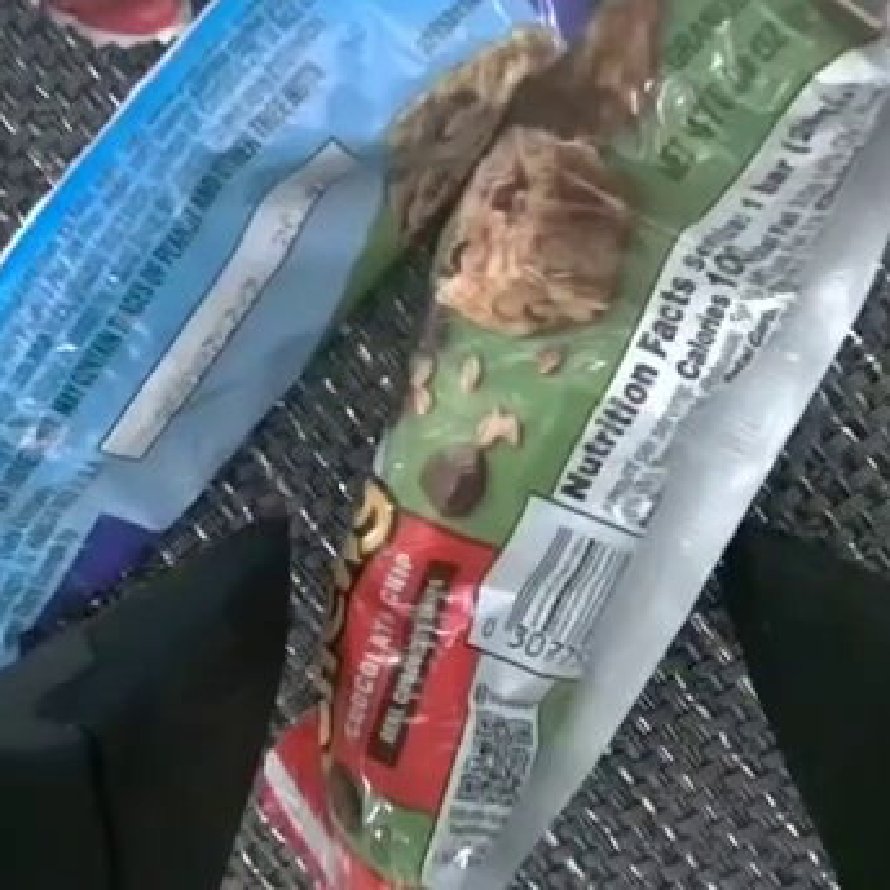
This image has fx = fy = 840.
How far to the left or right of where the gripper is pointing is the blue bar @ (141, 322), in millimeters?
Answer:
left 45
